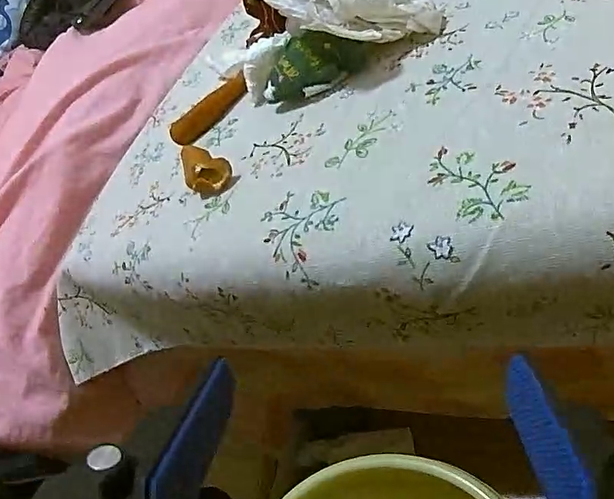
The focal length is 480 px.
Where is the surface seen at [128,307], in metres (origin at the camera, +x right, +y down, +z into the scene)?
(-0.125, 0.040, 0.314)

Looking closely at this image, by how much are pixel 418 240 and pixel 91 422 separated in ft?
1.025

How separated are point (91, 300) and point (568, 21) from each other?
15.02 inches

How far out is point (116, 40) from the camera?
1.849 ft

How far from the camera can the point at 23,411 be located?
1.013ft

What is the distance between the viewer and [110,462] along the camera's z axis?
0.263 feet

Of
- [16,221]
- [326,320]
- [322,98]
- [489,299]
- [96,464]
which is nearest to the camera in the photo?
[96,464]

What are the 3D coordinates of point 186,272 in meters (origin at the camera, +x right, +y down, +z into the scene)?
(-0.066, 0.013, 0.253)

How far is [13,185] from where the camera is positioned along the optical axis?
1.287ft

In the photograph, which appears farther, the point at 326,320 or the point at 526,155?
the point at 326,320

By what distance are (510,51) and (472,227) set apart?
117 millimetres

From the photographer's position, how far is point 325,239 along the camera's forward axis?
202 mm

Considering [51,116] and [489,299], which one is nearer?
[489,299]

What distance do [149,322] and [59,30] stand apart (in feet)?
3.893

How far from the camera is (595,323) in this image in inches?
6.05

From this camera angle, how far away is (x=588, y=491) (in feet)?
0.198

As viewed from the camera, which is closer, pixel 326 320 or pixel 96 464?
pixel 96 464

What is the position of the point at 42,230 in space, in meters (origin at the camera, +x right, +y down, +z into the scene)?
(-0.232, -0.015, 0.369)

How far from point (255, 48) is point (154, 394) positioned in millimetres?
302

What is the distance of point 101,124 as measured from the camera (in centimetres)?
42.9

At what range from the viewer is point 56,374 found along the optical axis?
12.98 inches

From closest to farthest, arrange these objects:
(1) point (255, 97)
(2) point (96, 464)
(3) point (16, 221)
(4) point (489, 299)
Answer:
1. (2) point (96, 464)
2. (4) point (489, 299)
3. (1) point (255, 97)
4. (3) point (16, 221)

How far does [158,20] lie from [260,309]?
490 mm
